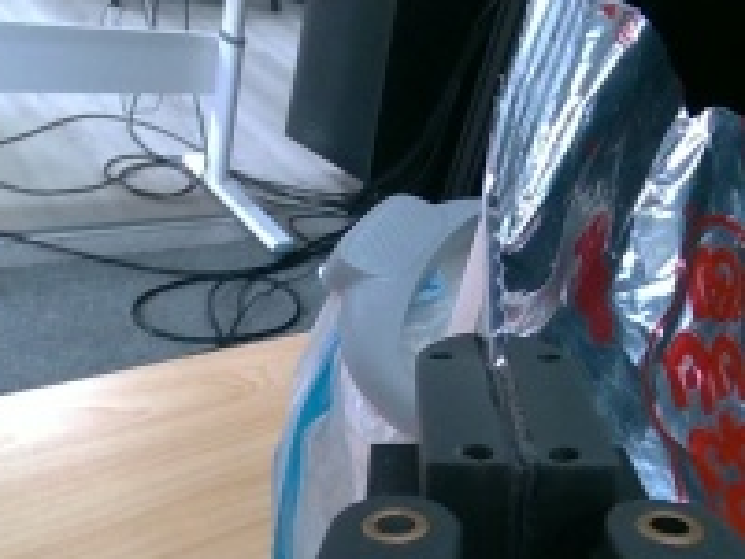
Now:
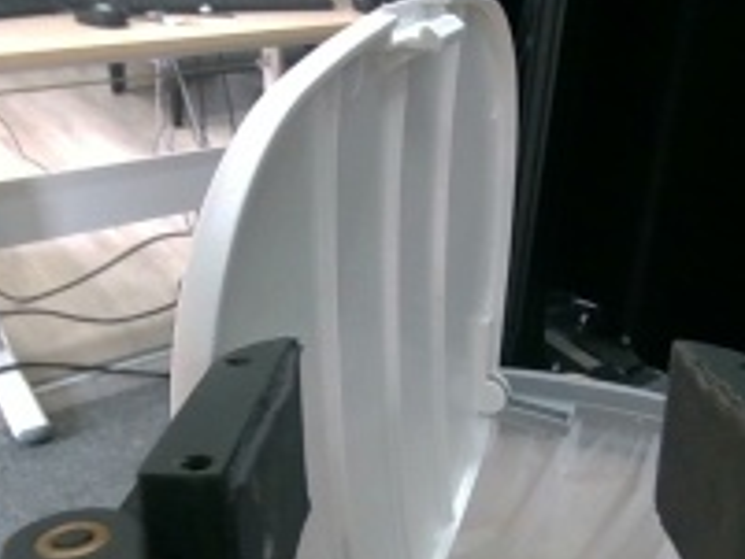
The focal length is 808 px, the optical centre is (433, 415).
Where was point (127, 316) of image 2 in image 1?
[47, 189]
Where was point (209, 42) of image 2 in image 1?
out of view
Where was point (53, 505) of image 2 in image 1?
out of view
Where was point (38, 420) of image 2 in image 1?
out of view
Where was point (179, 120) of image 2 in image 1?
out of view
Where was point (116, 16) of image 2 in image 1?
out of view
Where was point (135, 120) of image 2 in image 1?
out of view
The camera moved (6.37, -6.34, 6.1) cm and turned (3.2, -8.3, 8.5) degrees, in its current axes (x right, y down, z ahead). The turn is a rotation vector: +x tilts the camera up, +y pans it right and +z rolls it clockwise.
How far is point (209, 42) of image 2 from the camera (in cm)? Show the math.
Match in image 1: out of view, so can't triangulate
Estimated depth ≈ 138.2 cm
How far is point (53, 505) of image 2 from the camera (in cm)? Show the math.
Match in image 1: out of view, so can't triangulate
Estimated depth ≈ 147.3 cm
